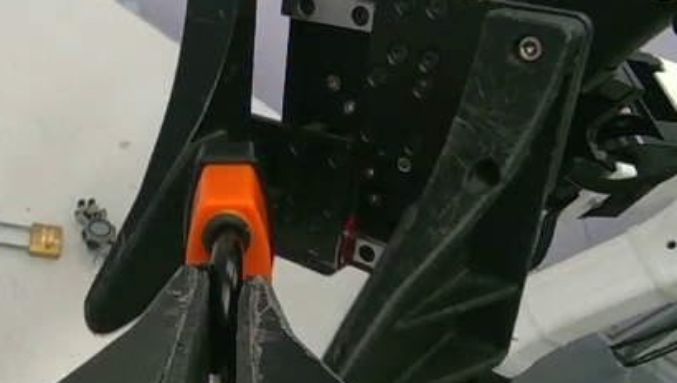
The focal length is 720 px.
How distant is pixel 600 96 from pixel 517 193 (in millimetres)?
121

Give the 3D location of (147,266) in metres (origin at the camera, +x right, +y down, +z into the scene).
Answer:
(-0.058, 0.023, 0.211)

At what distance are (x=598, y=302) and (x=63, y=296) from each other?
1.401 ft

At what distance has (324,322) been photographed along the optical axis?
0.718 m

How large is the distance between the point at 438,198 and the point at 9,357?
0.469 m

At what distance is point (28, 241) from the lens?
598 mm

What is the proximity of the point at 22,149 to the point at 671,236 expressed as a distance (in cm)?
55.4

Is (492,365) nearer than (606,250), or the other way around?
(492,365)

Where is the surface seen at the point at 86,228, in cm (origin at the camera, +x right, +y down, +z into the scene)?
(-22.8, 3.4, 62.5)

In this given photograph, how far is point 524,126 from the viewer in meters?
0.183

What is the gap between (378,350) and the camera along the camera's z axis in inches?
7.13

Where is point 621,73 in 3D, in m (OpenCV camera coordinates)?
(0.110, -0.046, 0.295)

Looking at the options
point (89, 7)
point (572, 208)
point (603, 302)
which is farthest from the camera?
point (89, 7)

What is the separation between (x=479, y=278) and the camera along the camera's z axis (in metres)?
0.209

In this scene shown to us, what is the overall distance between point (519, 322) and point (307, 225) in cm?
37.6

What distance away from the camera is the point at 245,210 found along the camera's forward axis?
0.536 feet

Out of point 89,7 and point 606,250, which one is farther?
point 89,7

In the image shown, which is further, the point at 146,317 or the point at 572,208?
the point at 572,208

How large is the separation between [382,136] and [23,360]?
0.435m

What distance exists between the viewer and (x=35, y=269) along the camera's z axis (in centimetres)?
58.9

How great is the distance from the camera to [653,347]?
2.934 ft

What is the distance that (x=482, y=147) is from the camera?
0.186m

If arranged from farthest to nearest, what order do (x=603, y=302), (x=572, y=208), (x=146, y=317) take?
1. (x=603, y=302)
2. (x=572, y=208)
3. (x=146, y=317)
